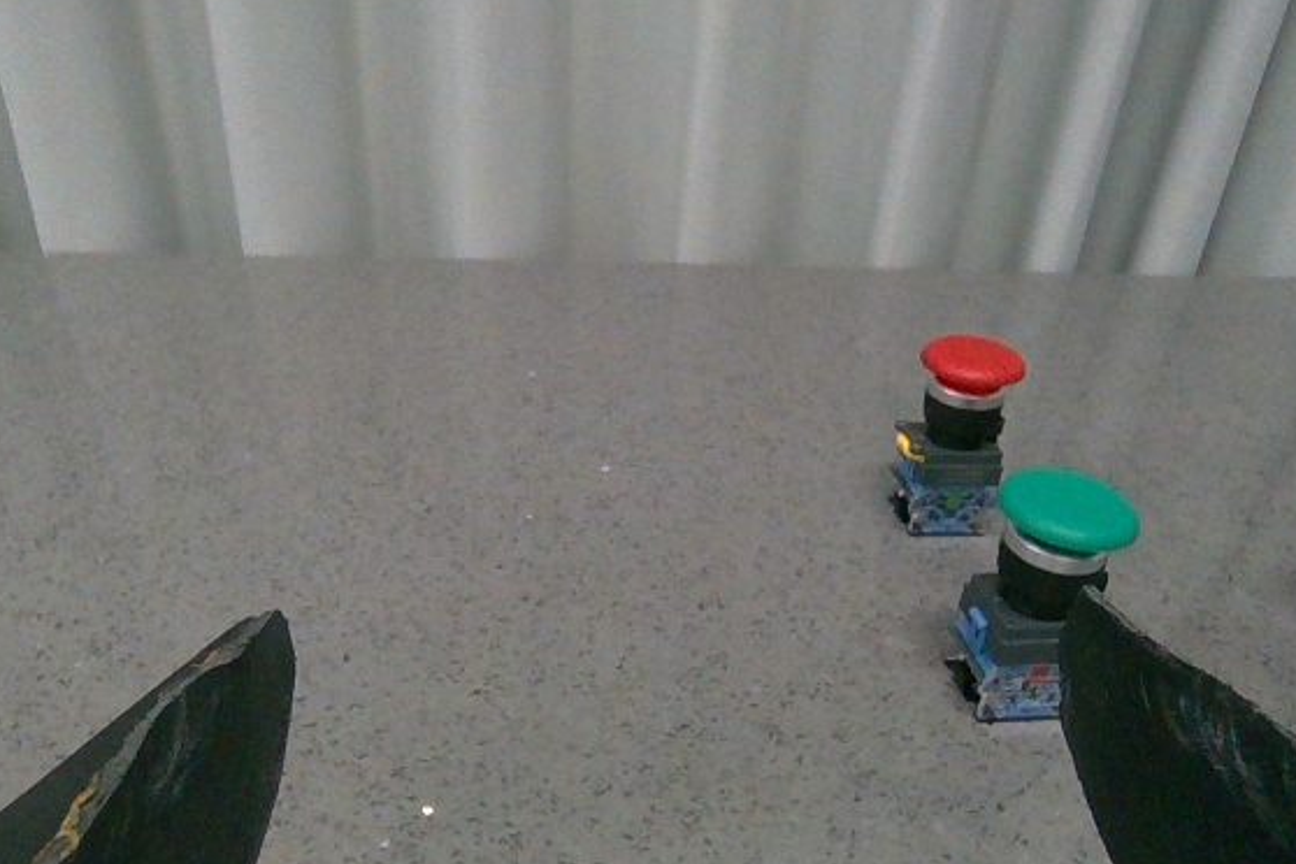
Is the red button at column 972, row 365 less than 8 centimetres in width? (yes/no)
yes
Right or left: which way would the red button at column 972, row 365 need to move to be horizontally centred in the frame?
left
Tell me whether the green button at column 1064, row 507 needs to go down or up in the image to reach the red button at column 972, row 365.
up
